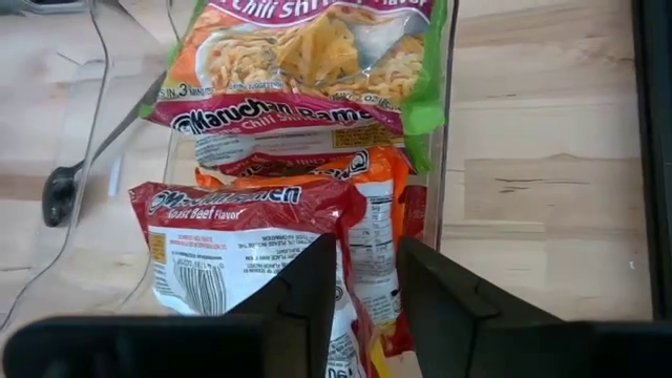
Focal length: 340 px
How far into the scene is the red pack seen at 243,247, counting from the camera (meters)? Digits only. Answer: 0.136
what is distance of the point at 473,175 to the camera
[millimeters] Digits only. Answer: 246
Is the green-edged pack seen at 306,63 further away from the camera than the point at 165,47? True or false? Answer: false
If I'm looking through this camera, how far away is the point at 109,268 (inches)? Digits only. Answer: 12.5
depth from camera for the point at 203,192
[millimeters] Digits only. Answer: 160
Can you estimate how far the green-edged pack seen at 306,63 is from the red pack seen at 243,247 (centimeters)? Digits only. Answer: 7.9
